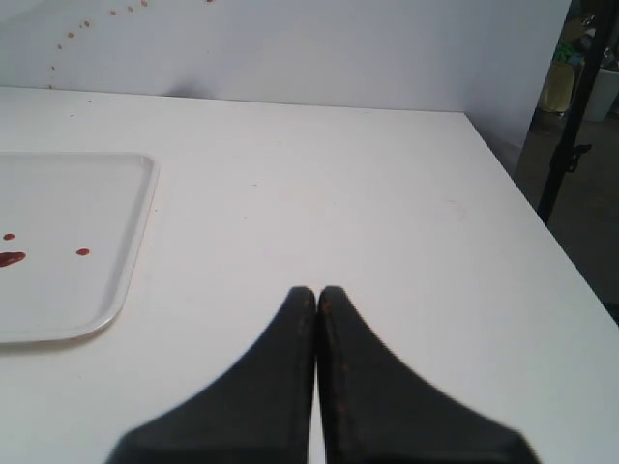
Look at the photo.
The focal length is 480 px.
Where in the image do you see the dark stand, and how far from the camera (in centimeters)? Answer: (x=571, y=116), 74.4 centimetres
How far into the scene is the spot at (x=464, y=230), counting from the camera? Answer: 47.3 centimetres.
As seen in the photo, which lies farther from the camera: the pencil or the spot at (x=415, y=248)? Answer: Not in frame.
